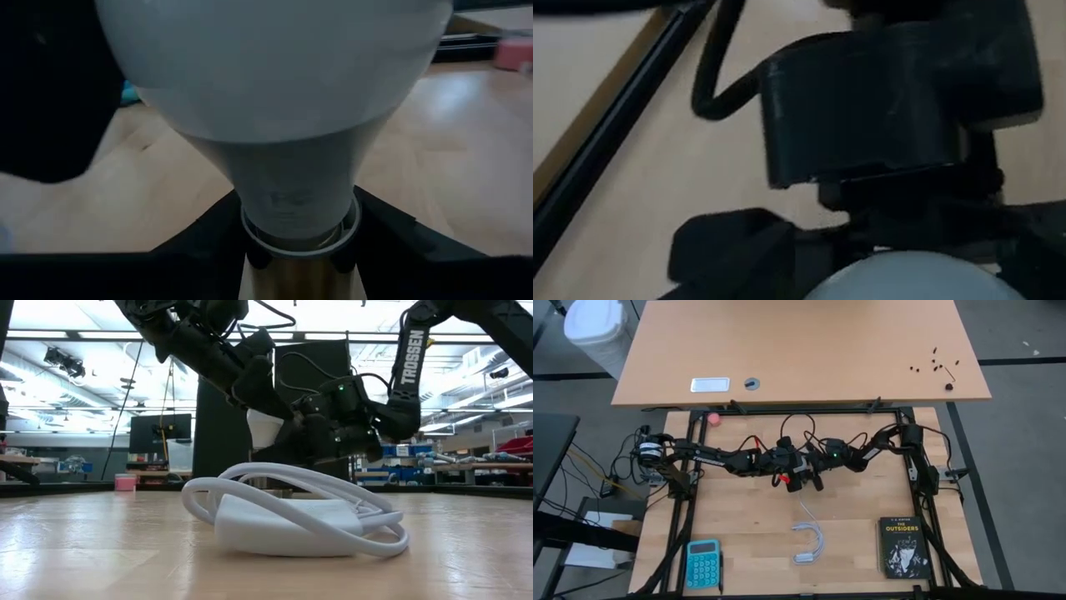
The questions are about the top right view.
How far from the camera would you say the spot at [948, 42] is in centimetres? 10.8 centimeters.
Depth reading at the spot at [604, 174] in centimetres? 33.6 centimeters.
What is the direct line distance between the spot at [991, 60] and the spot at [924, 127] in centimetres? 2.3 centimeters.
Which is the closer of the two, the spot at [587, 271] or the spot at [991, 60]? The spot at [991, 60].
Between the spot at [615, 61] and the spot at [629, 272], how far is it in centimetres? 19.7 centimeters.
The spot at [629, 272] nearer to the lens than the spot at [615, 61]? Yes.
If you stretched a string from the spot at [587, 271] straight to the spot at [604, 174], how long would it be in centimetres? 7.4 centimeters.
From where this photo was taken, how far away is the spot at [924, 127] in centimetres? 10.5 centimeters.
